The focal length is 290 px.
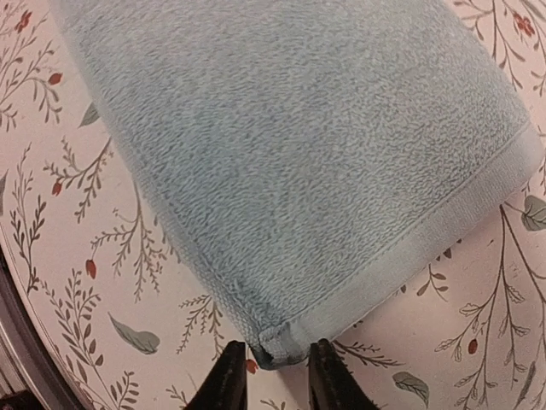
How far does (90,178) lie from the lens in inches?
4.52

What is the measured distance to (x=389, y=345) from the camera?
10.6 cm

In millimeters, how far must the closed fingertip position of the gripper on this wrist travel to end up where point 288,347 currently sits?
10

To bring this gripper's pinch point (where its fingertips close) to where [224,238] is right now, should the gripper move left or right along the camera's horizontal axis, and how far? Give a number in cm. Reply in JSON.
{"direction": "left", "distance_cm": 1.9}

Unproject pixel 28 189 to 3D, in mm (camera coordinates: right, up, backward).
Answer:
(-133, 7, -118)

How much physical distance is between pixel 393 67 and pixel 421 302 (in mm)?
96

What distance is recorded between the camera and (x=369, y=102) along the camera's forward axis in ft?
0.33

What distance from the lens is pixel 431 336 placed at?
0.10 m

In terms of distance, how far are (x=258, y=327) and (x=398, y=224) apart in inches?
2.55

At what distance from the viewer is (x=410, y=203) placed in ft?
0.33

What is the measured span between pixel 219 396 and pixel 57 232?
4.51 inches

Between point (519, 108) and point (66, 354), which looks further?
point (66, 354)

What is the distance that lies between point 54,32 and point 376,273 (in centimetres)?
21.2

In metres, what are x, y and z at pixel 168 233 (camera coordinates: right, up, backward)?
(-0.041, -0.012, -0.108)

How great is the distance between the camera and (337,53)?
0.332 ft

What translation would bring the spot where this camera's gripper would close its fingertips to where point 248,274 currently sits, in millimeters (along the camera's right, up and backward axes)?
(-11, 26, -10)

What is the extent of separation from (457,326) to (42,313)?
21.1 centimetres

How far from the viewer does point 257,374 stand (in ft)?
0.36

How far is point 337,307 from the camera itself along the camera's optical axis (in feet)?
0.33

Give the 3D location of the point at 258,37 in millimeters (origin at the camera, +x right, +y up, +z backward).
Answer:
(-6, 66, -103)

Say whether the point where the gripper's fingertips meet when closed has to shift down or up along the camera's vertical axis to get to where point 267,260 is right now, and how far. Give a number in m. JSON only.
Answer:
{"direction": "up", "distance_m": 0.032}

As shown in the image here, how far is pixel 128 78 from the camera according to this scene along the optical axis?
0.11 meters
